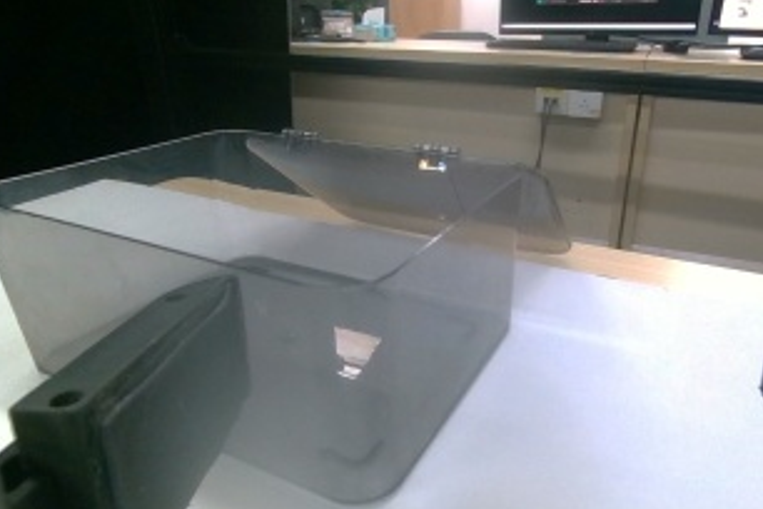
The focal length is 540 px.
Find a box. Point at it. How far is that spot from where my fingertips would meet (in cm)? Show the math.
Where the fingertips would meet: pixel (498, 287), depth ≈ 11.2 cm
Box: pixel (365, 238), depth ≈ 37.5 cm
Ahead = object depth - fingertip depth = 37.5 - 11.2 = 26.3 cm
Right of the fingertips ≈ -7.1 cm
Down from the fingertips ≈ -1.9 cm
Straight-line distance = sqrt(ahead^2 + right^2 + down^2) = sqrt(26.3^2 + (-7.1)^2 + (-1.9)^2) = 27.3 cm
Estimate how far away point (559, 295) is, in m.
0.366
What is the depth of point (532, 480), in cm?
22.4
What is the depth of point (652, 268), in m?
0.457
